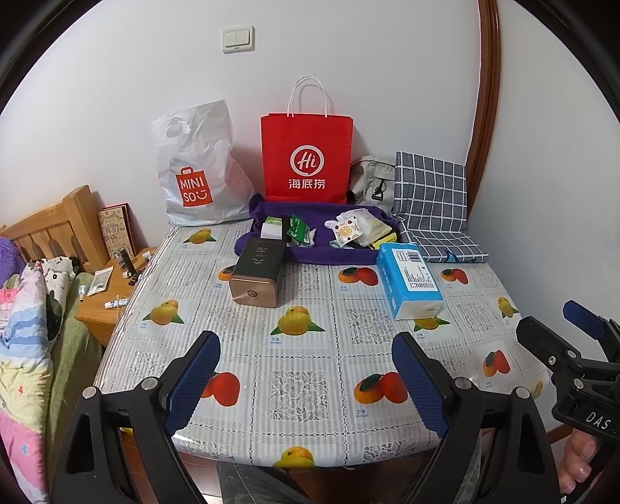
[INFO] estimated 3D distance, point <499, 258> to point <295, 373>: 750 millimetres
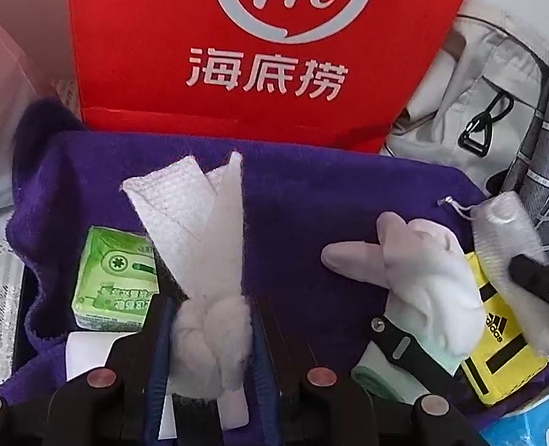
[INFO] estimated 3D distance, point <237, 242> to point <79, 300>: 92 millimetres
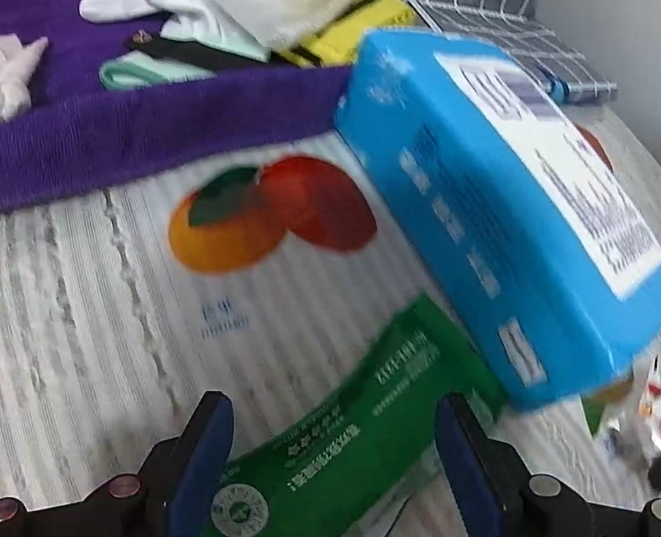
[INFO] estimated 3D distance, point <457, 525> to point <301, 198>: 137 millimetres
